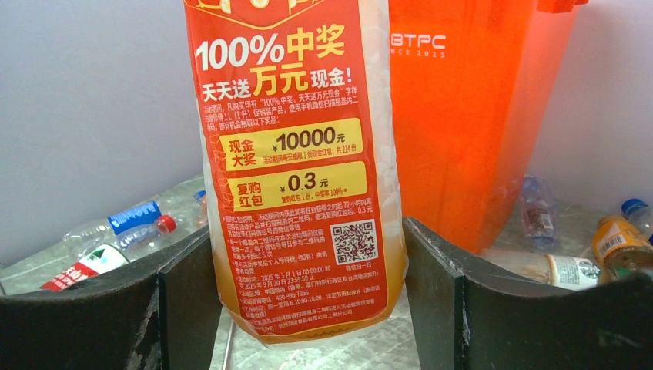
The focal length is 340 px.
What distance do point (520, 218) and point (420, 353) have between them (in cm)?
49.6

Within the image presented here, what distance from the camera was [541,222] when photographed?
495mm

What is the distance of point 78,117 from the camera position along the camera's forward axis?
23.41 inches

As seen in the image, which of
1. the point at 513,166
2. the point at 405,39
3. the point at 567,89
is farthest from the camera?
the point at 567,89

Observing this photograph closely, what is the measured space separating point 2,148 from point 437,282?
0.712 m

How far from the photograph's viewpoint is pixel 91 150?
624 millimetres

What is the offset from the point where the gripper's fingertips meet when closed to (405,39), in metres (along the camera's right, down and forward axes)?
(0.079, -0.163, 0.186)

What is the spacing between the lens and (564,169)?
0.588 metres

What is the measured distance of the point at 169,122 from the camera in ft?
2.384

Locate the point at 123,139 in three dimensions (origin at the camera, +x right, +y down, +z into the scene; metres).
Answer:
(-0.419, -0.087, 0.664)

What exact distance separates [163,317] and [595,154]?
26.48 inches

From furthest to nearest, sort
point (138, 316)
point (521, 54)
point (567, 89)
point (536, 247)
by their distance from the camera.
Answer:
point (567, 89)
point (536, 247)
point (521, 54)
point (138, 316)

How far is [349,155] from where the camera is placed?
3.87 inches

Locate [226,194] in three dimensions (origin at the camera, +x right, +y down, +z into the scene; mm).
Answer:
(-31, 3, 96)

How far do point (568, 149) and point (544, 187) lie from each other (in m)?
0.075

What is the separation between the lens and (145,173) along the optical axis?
2.351 feet

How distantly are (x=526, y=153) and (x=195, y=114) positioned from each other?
2.211 ft

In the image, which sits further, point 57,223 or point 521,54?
point 57,223

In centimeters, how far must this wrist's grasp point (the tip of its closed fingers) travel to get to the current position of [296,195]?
5.4

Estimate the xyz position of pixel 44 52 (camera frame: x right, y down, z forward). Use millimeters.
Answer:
(-467, -211, 535)

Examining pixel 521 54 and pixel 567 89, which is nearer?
pixel 521 54

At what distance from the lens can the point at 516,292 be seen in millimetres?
65

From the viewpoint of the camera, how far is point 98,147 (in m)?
0.634

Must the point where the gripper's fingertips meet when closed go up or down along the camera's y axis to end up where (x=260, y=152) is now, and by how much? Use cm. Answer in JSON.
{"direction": "up", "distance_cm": 2.7}

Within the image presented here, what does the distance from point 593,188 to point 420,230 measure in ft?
2.008

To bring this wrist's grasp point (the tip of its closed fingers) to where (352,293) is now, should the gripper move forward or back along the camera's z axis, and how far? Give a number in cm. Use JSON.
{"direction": "back", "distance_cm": 4.2}

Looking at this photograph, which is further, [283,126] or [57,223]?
[57,223]
